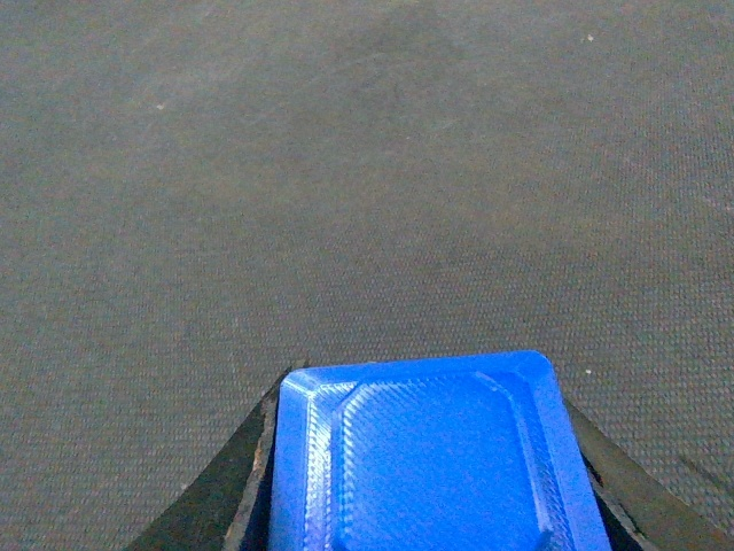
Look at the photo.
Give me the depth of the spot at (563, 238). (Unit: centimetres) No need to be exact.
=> 19 centimetres from the camera.
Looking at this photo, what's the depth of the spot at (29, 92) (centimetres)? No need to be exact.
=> I'd say 38 centimetres.
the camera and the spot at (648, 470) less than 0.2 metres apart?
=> Yes
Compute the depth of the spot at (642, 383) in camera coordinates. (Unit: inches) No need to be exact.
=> I'd estimate 6 inches.
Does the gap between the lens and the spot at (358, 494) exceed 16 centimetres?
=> No
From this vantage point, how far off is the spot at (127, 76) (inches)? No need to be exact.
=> Estimated at 15 inches.
